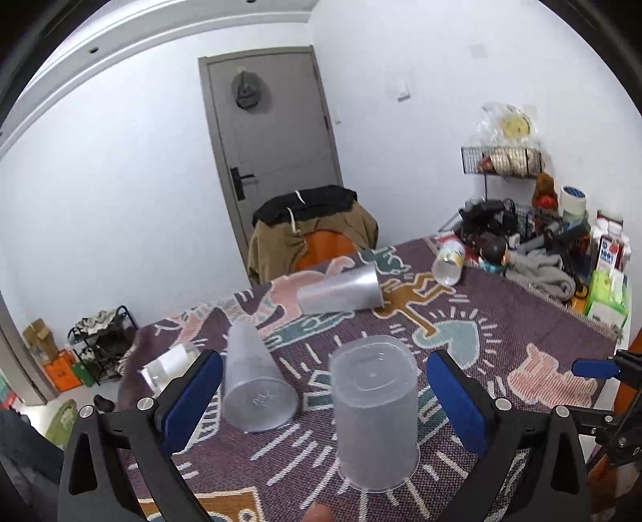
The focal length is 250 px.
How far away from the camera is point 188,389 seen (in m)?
0.07

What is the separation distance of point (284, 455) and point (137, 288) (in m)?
1.83

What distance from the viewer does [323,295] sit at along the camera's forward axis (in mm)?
449

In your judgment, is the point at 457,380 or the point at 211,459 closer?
the point at 457,380

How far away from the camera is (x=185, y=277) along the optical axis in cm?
161.4

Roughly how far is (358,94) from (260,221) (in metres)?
1.01

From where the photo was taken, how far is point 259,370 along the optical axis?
0.831ft

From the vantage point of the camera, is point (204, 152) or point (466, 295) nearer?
point (466, 295)

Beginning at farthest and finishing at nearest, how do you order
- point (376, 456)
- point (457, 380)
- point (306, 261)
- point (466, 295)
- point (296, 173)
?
point (296, 173), point (306, 261), point (466, 295), point (376, 456), point (457, 380)

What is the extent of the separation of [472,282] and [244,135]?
1.65 m

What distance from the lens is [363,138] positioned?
1.37m

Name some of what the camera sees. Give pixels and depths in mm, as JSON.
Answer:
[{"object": "translucent plastic cup", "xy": [375, 414], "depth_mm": 125}, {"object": "yellow-printed cup", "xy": [450, 257], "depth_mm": 445}, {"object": "tapered frosted cup", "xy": [257, 382], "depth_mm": 235}, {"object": "larger frosted cup", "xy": [341, 289], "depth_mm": 436}]

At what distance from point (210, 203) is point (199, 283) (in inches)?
23.41

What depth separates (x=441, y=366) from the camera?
0.09 metres

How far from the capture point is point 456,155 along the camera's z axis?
83.2cm

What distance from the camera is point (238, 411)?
23.5cm

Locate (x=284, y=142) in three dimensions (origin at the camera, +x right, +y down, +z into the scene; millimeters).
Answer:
(-280, -979, 1576)

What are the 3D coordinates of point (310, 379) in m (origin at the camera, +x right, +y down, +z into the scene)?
(-0.018, 0.141, 0.328)
